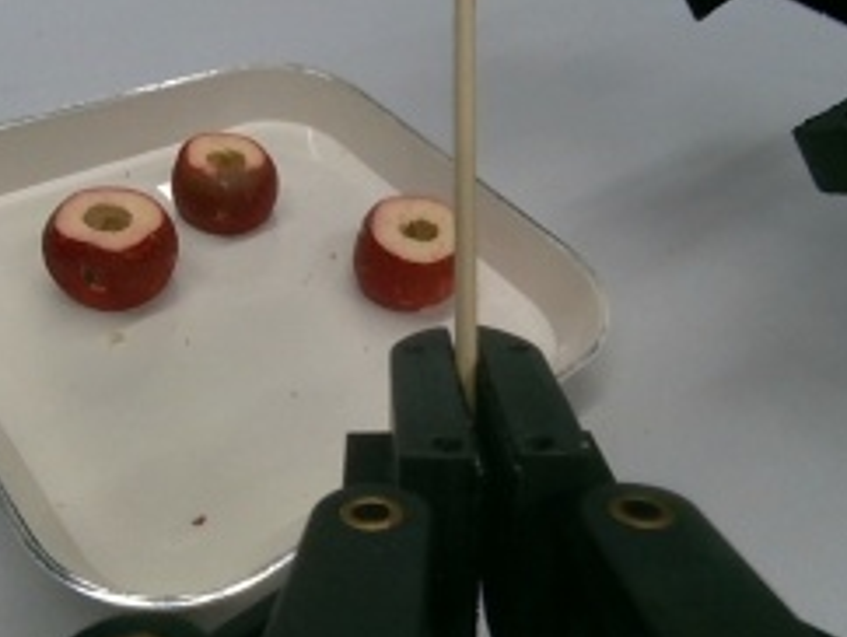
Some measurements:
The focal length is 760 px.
**If the white tray at (152,421) were knocked straight sideways toward the closer of the photo's left and right edges, which edge would it head for, right or left?**
left

**As a diptych made by cutting this image in two, which panel shows the fruit at (106,232), right or left?**
left

**For a narrow frame that holds only half the photo, left or right, which half should go in so the part of the white tray at (152,421) is excluded?**
right

